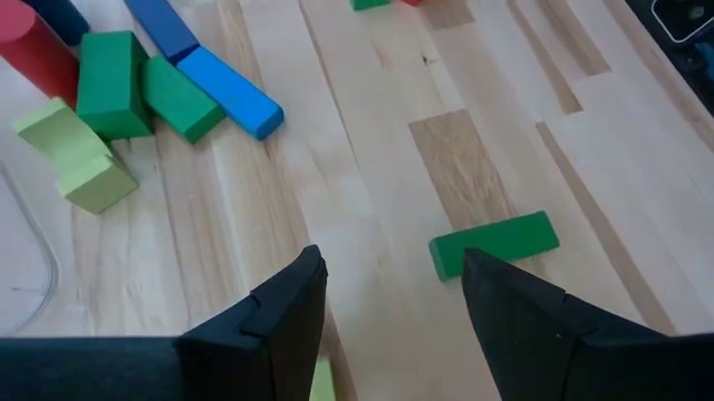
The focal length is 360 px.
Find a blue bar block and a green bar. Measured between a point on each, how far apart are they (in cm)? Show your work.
Blue bar block: at (251, 109), depth ≈ 23.2 cm
Green bar: at (514, 238), depth ≈ 21.5 cm
Difference in the image plane ≈ 18.1 cm
Depth difference = 23.2 − 21.5 = 1.7 cm
Straight-line distance = √(difference in the image plane² + depth difference²) = √(18.1² + 1.7²) = 18.2 cm
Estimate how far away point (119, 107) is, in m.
0.209
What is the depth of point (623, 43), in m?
0.294
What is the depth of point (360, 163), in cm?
24.0
